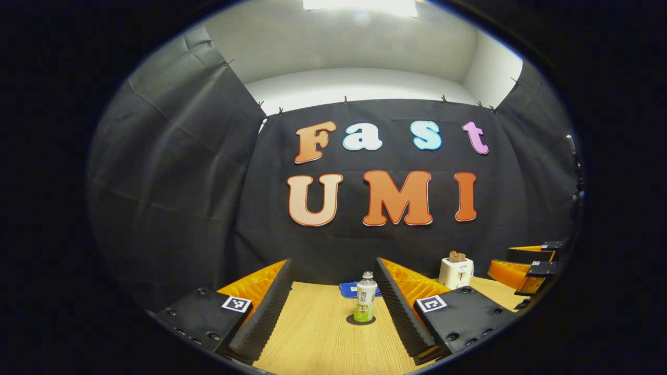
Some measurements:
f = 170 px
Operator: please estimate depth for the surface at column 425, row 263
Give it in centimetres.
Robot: 51 centimetres.
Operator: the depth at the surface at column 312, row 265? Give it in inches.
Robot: 24 inches.
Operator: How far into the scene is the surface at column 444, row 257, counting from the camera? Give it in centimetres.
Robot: 50 centimetres.
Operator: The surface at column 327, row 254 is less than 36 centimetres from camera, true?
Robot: No.
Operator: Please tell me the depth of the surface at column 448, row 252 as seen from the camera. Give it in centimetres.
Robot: 50 centimetres.
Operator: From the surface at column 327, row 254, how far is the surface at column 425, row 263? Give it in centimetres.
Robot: 39 centimetres.
